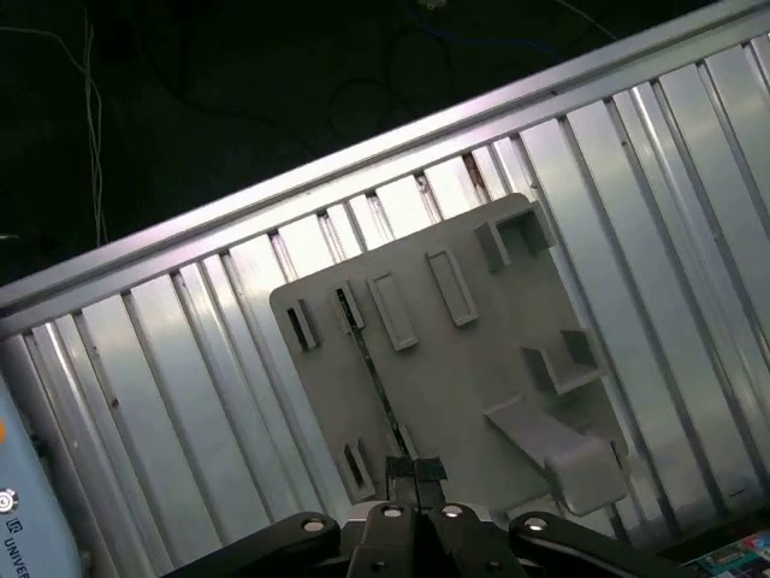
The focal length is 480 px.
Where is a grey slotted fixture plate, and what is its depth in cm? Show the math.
Location: (461, 312)
Edges: (399, 239), (507, 507)
Span in the image = sqrt((507 - 399)^2 + (507 - 239)^2) = 289 px
Actual span: about 21.5 cm
Depth = focal length * actual span / span in the image = 480 * 21.5 / 289 = 35.7 cm
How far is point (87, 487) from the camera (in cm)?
35.4
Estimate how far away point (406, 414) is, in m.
0.35
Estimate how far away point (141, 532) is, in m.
0.35
